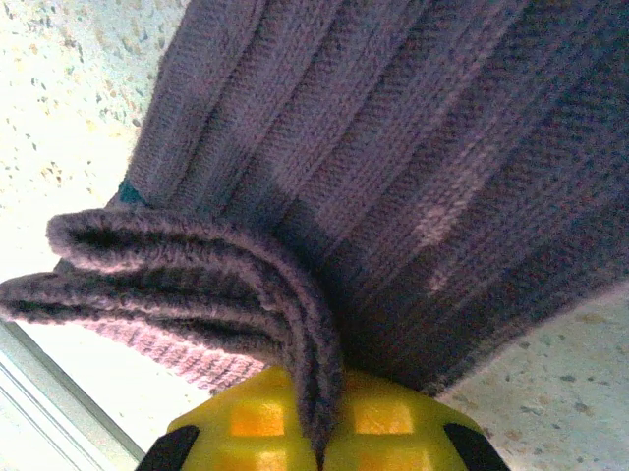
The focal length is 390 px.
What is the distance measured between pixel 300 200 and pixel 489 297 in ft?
0.123

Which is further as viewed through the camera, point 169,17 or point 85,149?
point 85,149

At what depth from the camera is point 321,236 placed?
0.074 metres

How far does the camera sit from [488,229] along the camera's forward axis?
0.061 m

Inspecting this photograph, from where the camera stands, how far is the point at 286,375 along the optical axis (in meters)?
0.082

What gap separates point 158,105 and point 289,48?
0.034m

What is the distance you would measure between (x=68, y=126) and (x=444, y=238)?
0.110 m

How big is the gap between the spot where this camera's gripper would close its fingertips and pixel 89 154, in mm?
92

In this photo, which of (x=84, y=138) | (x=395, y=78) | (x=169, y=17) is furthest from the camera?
(x=84, y=138)

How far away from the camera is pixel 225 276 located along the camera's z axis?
7.7 centimetres

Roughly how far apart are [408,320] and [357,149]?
1.29 inches

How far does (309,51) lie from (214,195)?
0.115 ft

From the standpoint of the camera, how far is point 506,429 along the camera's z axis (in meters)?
0.081

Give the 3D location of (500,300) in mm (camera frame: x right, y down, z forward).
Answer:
(31, 10, 64)

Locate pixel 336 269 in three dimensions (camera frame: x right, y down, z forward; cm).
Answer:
(0.4, 0.6, 7.4)

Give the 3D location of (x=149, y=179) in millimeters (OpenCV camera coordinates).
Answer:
(-39, -14, 89)

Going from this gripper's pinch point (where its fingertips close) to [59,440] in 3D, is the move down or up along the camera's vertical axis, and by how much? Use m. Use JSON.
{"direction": "down", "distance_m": 0.083}

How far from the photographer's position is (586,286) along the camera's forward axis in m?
0.059

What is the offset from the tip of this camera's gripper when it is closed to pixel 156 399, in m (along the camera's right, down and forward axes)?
(-0.063, 0.028, 0.056)

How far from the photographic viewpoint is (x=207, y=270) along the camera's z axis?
78 millimetres

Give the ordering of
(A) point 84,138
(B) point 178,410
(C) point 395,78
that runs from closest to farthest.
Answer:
(C) point 395,78 < (A) point 84,138 < (B) point 178,410

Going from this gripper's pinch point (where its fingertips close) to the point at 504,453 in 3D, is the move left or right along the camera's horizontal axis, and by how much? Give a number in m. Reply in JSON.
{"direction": "right", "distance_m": 0.040}

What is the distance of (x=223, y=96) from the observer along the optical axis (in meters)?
0.074

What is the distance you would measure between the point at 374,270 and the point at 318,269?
11mm

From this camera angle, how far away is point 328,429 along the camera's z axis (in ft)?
0.202

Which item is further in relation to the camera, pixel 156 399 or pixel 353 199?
pixel 156 399

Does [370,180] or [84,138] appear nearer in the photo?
[370,180]
